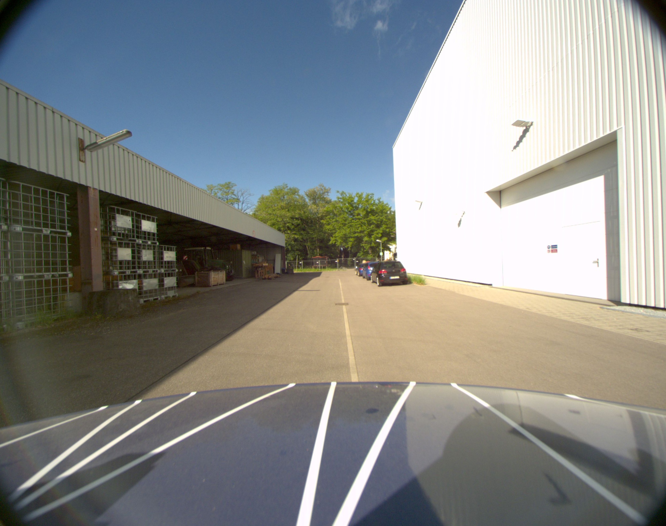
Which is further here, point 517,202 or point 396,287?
point 396,287

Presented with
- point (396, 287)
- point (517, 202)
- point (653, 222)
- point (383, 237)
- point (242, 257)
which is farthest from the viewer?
point (383, 237)

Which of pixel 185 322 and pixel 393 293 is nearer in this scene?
pixel 185 322

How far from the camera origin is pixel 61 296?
7249mm

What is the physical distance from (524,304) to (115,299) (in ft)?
40.4

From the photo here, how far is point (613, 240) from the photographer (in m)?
6.41

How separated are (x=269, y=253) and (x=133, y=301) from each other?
26.8 meters

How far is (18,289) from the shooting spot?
20.2ft

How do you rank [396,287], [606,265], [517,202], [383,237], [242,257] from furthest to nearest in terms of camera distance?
[383,237] > [242,257] > [396,287] > [517,202] > [606,265]

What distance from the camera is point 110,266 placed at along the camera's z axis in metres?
8.78

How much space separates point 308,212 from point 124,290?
43754 millimetres

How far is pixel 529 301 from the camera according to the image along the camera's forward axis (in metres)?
7.80

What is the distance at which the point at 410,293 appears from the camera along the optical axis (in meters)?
11.1

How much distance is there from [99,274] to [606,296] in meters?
15.0

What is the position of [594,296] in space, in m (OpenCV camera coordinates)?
(7.70, 0.90, 6.91)

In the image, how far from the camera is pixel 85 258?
7.11 m

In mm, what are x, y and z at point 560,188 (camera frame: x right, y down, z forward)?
(7562, -2576, 7833)

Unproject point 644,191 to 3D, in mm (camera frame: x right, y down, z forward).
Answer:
(6926, -1661, 5218)

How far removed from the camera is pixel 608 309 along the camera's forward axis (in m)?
6.27

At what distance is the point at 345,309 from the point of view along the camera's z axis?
8.69m

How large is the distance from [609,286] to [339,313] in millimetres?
7698

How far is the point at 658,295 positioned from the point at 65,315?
14327 mm

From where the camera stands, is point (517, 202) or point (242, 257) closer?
point (517, 202)
